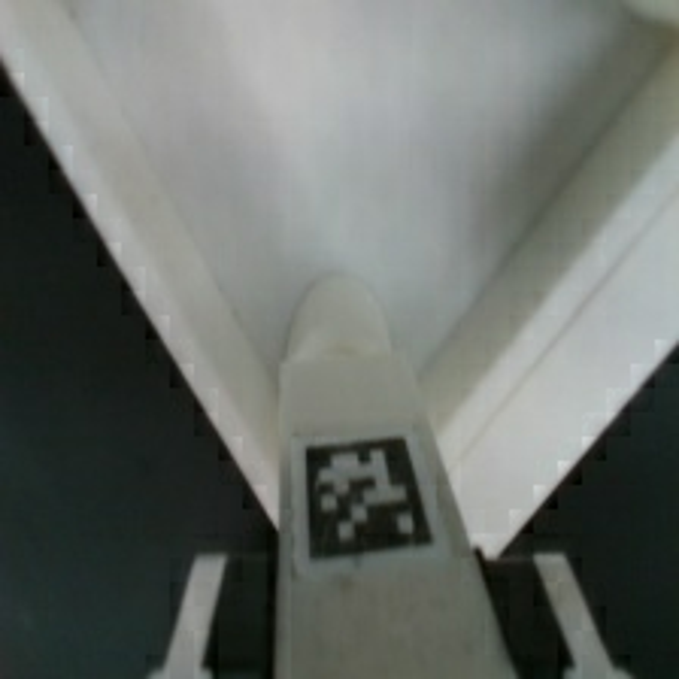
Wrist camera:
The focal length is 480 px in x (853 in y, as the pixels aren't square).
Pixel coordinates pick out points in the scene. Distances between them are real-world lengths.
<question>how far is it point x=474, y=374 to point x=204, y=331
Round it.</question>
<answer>~8 cm</answer>
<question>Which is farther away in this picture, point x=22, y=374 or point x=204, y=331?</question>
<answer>point x=22, y=374</answer>
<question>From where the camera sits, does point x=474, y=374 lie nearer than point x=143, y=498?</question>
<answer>yes</answer>
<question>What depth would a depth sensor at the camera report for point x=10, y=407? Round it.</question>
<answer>~16 cm</answer>
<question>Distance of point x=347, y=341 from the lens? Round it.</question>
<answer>~13 cm</answer>
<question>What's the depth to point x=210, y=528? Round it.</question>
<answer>~17 cm</answer>
